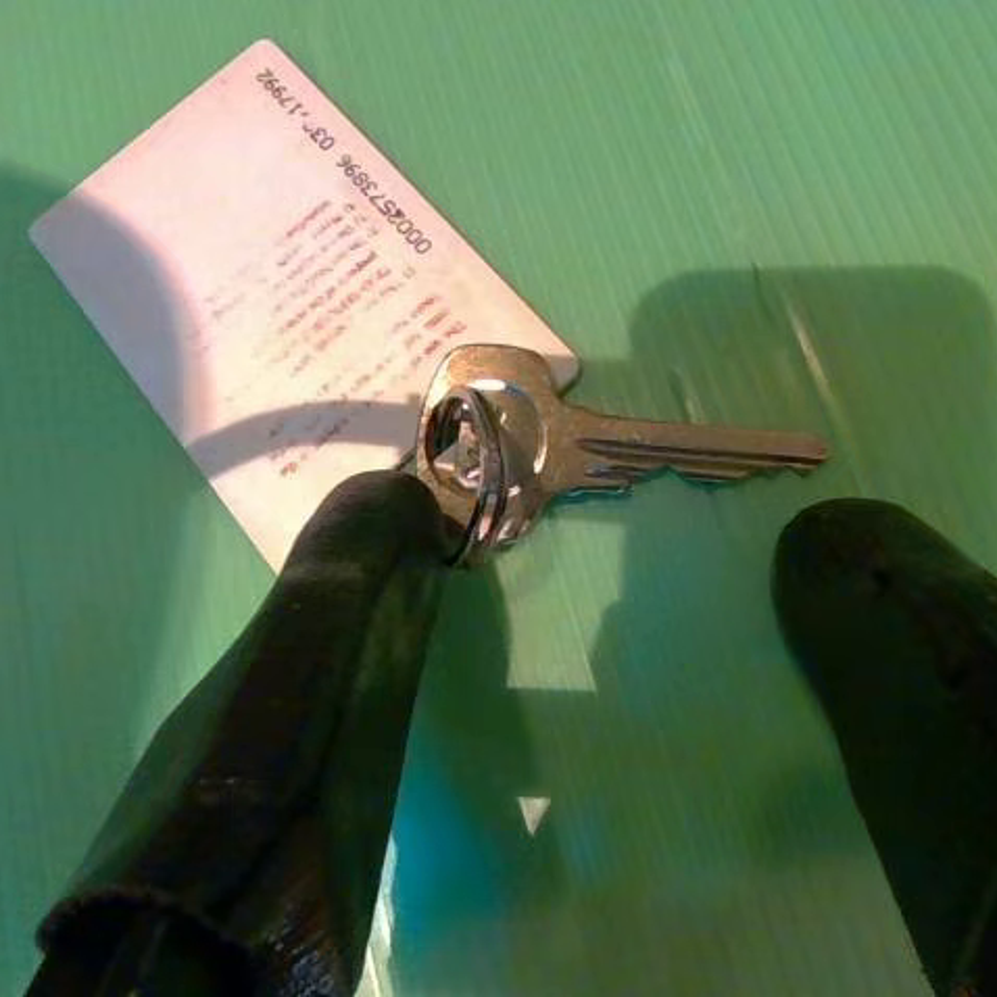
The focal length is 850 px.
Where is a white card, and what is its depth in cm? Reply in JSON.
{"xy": [280, 288], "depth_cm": 12.2}
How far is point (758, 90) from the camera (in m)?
0.124
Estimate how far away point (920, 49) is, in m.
0.122
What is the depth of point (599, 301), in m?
0.118
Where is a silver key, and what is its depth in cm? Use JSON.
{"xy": [493, 397], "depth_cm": 10.8}
